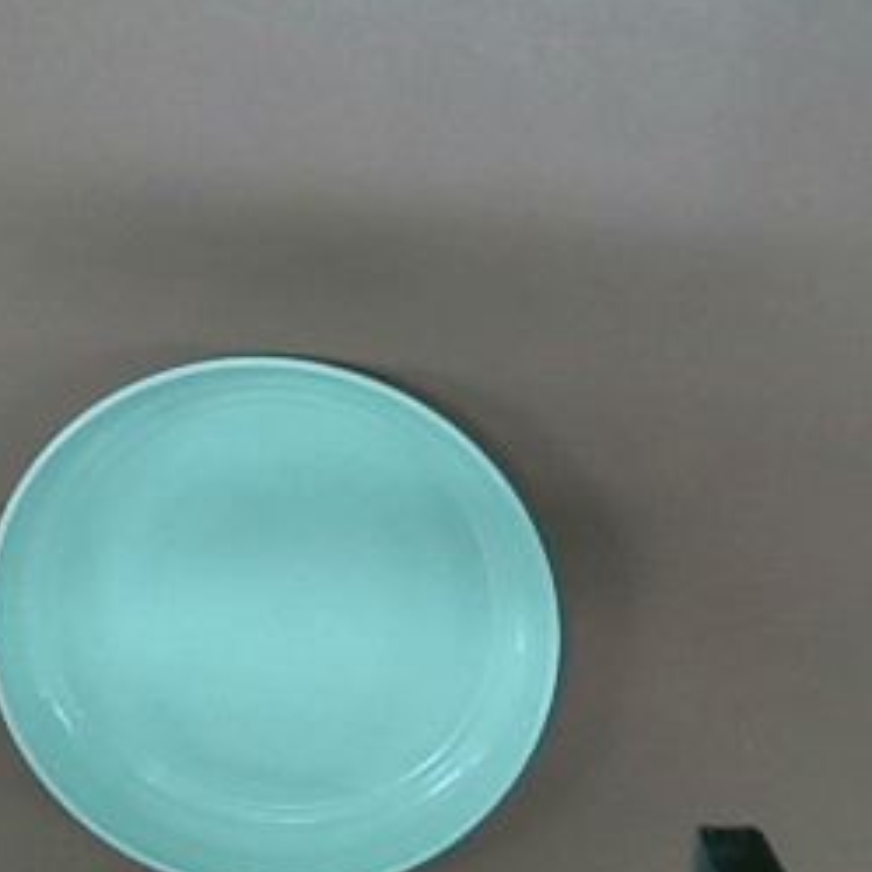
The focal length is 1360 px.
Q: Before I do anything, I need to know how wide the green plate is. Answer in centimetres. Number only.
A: 19.7
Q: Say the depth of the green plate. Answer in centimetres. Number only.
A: 48.4
